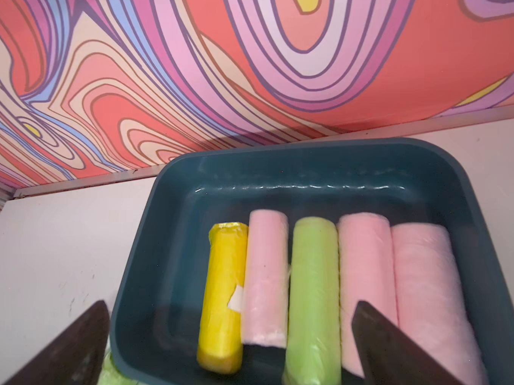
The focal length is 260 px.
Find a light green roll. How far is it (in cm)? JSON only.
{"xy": [311, 376], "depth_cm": 22.1}
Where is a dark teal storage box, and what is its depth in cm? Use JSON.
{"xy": [402, 179], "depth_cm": 30.1}
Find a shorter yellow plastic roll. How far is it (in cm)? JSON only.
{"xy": [220, 337], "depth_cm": 26.9}
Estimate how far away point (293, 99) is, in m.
0.370
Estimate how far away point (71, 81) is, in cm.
37.5
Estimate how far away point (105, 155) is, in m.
0.509
